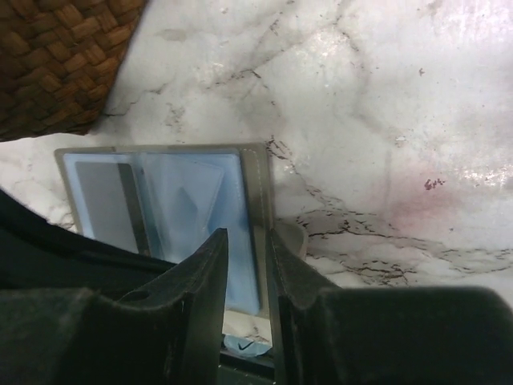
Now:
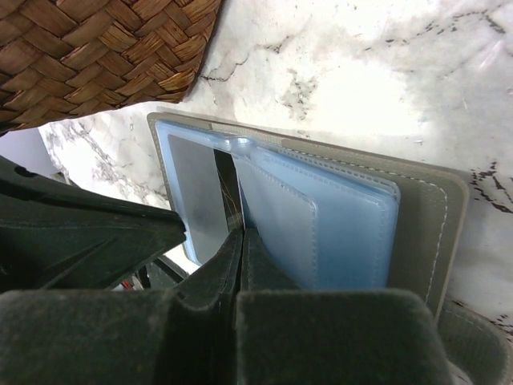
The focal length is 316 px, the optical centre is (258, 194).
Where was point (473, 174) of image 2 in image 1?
[266, 143]
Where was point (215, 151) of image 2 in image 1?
[118, 165]
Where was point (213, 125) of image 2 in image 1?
[115, 148]
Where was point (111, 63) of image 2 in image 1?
[42, 100]
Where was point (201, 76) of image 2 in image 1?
[104, 114]
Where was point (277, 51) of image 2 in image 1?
[158, 93]
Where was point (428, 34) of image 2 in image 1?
[233, 79]
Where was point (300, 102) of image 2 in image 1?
[176, 121]
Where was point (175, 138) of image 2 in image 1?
[83, 163]
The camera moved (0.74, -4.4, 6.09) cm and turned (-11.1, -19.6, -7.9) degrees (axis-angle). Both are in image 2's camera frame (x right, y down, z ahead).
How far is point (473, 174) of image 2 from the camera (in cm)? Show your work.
Match in image 1: (266, 143)
Lens distortion: small
Corrected for the turn = (266, 143) rotated by (11.1, 19.6, 7.9) degrees = (396, 80)
Parallax in y = 80 - 174 = -94 px
Pixels from centre = 80 - 194 = -114 px
Depth = (focal length · move down - pixels from centre · move ahead) / parallax = (316 · (-4.4) - (-114) · 6.09) / (-94) = (-1390.4 - (-694.26)) / (-94) = -696.14 / (-94) = 7.4 cm
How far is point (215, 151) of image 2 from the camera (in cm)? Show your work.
Match in image 1: (118, 165)
Lens distortion: small
Corrected for the turn = (118, 165) rotated by (11.1, 19.6, 7.9) degrees = (240, 95)
Parallax in y = 95 - 151 = -56 px
Pixels from centre = 95 - 194 = -99 px
Depth = (focal length · move down - pixels from centre · move ahead) / parallax = (316 · (-4.4) - (-99) · 6.09) / (-56) = (-1390.4 - (-602.91)) / (-56) = -787.49 / (-56) = 14.1 cm
